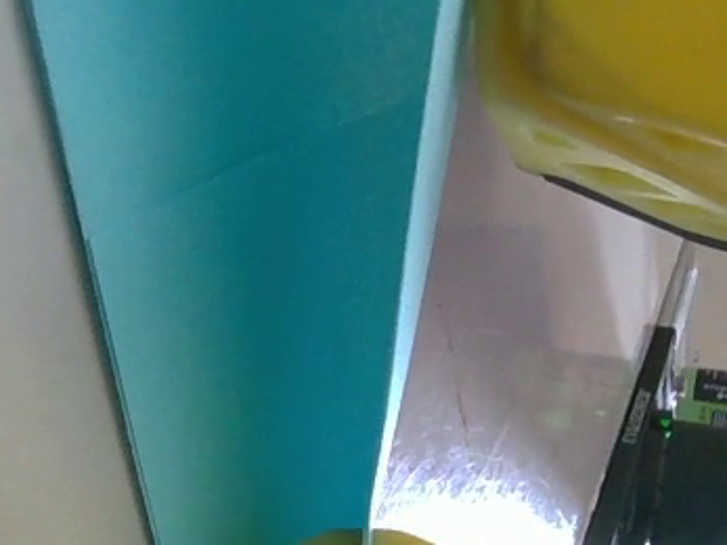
Q1. Who's closer to the camera, the point at column 130, row 372 or the point at column 669, row 393? Answer in a sentence.
A1. When the point at column 130, row 372 and the point at column 669, row 393 are compared by distance to the camera, the closer is the point at column 130, row 372.

Q2. Which of the point at column 635, row 374 and the point at column 214, row 342 is the camera farther from? Answer in a sentence.
A2. In this photo, of the point at column 635, row 374 and the point at column 214, row 342, the more distant one is the point at column 635, row 374.

Q3. Check whether the distance from the camera to the point at column 97, row 105 exceeds 0.1 metres.
A3. No.

